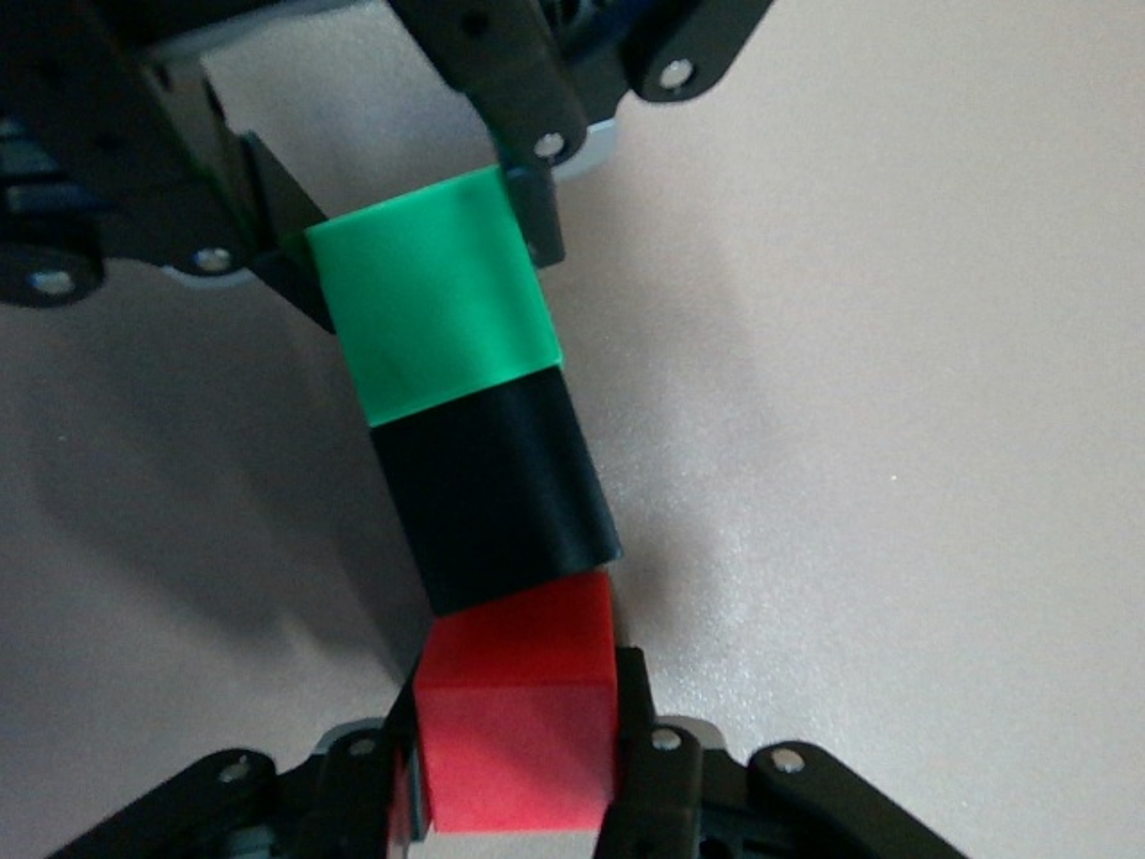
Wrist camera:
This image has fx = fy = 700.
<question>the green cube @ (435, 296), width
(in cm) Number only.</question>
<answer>3.7</answer>
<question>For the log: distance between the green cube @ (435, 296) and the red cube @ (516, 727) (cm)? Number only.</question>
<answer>7.7</answer>
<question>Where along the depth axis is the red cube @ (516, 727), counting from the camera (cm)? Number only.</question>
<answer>12.1</answer>
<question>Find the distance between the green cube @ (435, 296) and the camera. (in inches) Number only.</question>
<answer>4.8</answer>
